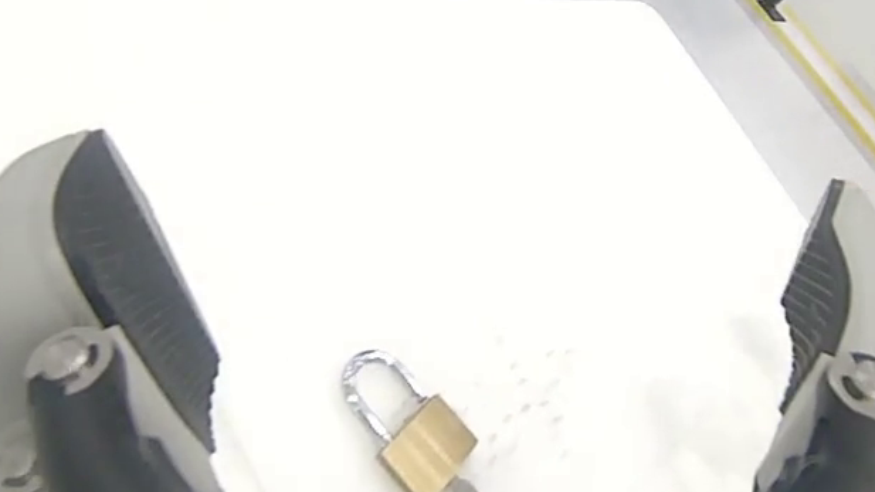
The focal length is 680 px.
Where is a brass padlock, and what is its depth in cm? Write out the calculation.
Position in the image: (433, 440)
Edges: (381, 464), (449, 407)
Size in the image = sqrt((449 - 381)^2 + (464 - 407)^2) = 89 px
Real size ≈ 4.1 cm
Depth = focal length * real size / size in the image = 680 * 4.1 / 89 = 31.3 cm
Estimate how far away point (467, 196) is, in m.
0.450
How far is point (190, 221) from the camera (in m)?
0.335
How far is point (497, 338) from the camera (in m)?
0.400
